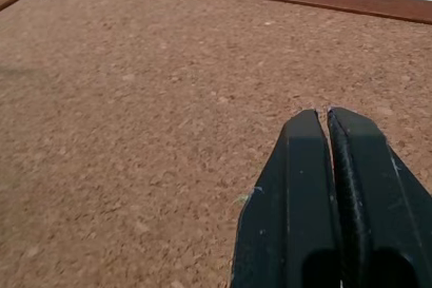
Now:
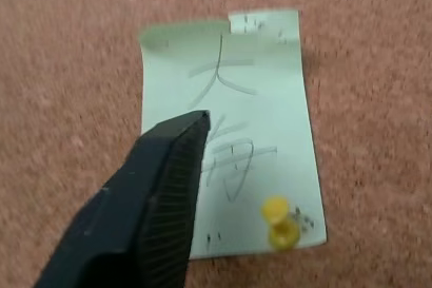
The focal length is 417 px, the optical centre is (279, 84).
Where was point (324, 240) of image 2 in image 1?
out of view
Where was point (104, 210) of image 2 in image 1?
on the gripper
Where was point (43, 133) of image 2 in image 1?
[139, 269]
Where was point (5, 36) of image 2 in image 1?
[95, 135]
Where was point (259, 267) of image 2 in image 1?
out of view
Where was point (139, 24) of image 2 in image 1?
[233, 135]
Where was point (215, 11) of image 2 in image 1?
hidden
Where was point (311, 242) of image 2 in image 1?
out of view
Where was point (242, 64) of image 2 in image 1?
hidden
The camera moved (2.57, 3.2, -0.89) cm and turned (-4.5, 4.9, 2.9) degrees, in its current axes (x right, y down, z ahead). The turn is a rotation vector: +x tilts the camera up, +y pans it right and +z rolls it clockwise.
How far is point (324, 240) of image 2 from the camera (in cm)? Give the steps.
In image 1: out of view, so can't triangulate
Depth ≈ 9.7 cm
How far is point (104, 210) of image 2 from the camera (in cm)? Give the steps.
In image 1: it moves with the camera, so can't triangulate
Depth ≈ 6.5 cm
